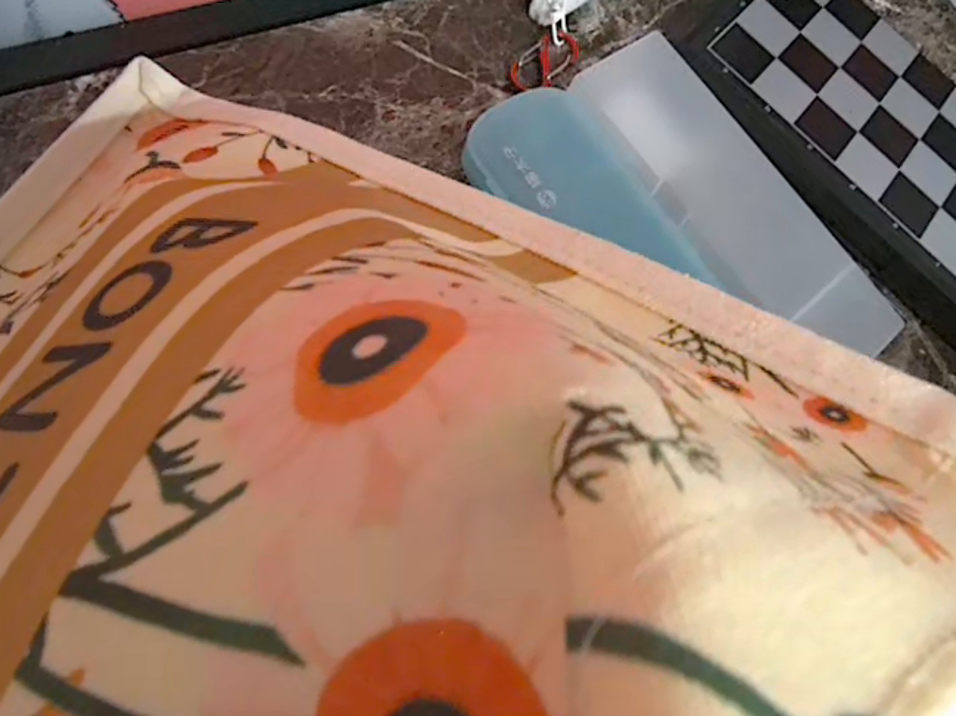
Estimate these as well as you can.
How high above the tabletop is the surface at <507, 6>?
It's 0 inches up.
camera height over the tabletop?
The camera is at 16 inches.
